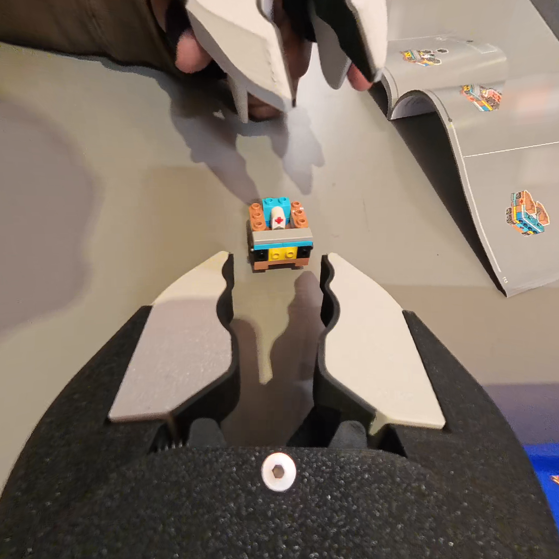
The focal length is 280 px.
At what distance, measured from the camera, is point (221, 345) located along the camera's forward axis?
0.260 ft

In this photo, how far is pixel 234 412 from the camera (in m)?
0.144

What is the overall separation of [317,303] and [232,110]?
172mm

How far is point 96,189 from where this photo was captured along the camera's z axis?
0.185 metres

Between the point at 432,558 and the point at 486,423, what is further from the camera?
the point at 486,423

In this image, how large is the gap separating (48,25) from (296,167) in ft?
0.718

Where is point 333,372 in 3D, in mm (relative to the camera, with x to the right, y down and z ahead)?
(14, 24, 73)

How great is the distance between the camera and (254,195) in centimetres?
19.7

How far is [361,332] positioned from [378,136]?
0.209m

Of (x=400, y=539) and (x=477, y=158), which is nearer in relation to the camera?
(x=400, y=539)

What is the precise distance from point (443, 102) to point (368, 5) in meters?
0.130

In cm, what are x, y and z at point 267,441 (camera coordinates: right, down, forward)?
(-0.6, 7.9, 14.0)

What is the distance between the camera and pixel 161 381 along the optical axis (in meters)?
0.069

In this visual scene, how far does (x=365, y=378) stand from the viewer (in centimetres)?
7.2

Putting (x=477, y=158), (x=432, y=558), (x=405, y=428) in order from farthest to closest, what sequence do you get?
(x=477, y=158), (x=405, y=428), (x=432, y=558)

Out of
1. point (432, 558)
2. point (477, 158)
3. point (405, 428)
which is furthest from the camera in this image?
point (477, 158)

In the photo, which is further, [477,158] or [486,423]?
[477,158]

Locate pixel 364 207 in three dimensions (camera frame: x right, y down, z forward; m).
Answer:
(0.061, -0.052, 0.203)

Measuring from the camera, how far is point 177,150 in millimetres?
205

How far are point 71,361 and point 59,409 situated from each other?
0.327 ft

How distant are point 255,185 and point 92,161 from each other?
0.113 m

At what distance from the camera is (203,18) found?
4.07 inches

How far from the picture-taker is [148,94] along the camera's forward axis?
22.4 cm
